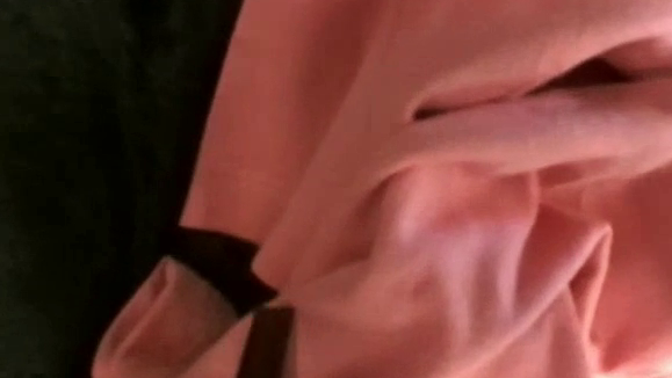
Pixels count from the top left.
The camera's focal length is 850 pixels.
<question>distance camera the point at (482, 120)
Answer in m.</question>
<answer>0.155 meters</answer>
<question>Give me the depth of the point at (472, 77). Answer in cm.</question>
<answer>15.5 centimeters</answer>
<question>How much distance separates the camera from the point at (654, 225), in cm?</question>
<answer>17.4 centimeters</answer>
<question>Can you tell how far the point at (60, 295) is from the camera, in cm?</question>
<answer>19.5 centimeters</answer>
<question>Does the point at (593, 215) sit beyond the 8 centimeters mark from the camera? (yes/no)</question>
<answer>yes</answer>
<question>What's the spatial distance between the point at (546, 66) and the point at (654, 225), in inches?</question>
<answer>1.7 inches</answer>
